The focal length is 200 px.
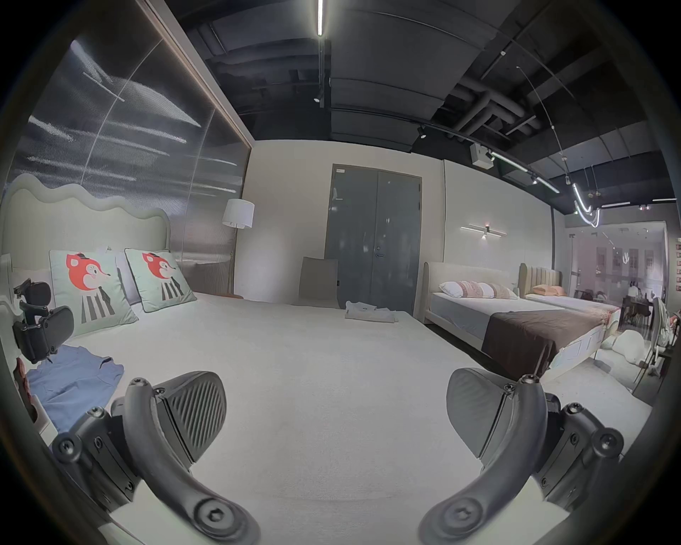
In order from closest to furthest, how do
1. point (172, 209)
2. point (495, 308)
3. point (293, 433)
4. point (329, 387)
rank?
point (293, 433) → point (329, 387) → point (172, 209) → point (495, 308)

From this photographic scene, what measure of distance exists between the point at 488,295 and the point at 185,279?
12.556 ft

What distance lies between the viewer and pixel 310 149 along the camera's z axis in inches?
110.12

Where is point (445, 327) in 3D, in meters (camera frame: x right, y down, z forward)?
(1.303, 0.668, 2.240)

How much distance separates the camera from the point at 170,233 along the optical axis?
1.32 meters

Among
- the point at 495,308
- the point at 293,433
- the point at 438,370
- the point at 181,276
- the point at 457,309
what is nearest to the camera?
the point at 293,433

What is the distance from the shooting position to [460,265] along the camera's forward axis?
2.84 meters

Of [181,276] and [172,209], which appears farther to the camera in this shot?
[172,209]

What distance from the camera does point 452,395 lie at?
0.08 m

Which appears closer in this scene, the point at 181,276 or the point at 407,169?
the point at 181,276

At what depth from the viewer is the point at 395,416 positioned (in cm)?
35.4

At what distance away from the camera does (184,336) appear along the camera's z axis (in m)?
0.59

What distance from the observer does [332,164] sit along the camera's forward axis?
9.301ft

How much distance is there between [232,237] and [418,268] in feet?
9.40

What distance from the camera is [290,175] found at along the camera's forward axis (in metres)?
2.80

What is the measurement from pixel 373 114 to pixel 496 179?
9.351 feet

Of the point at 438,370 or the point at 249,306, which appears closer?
the point at 438,370

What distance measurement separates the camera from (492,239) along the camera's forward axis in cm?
300.7

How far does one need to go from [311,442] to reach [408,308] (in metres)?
3.01

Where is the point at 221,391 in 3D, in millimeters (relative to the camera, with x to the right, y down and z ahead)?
(-63, 62, 82)

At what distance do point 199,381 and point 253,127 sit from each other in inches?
157.54

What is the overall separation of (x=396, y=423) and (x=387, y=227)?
9.389 feet

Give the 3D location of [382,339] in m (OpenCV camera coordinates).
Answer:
(0.180, 0.286, 0.831)
